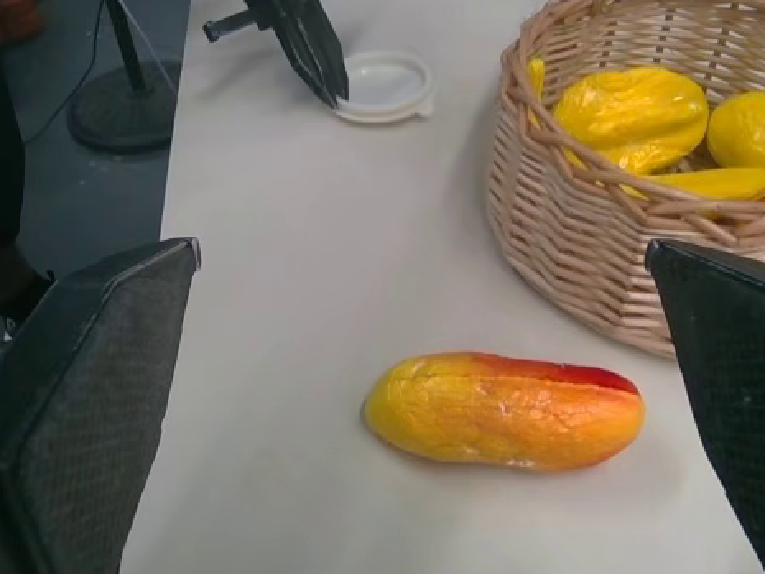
[request] Check this for me: is the plumper orange-yellow mango narrower than 2.4 in? (Y/N)
[reply] Y
[request] Is the lid positioned nearer to the camera than the plumper orange-yellow mango, or farther away from it? Answer with closer or farther.
[reply] farther
[request] To reach the lid, which vertical direction in the picture must the plumper orange-yellow mango travel?
[reply] up
